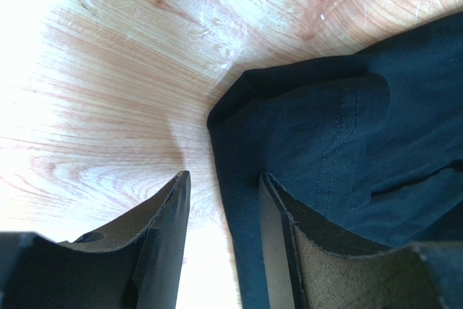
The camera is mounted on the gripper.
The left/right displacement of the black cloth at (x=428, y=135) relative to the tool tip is fourteen centimetres to the right.
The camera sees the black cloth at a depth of twenty-one centimetres.
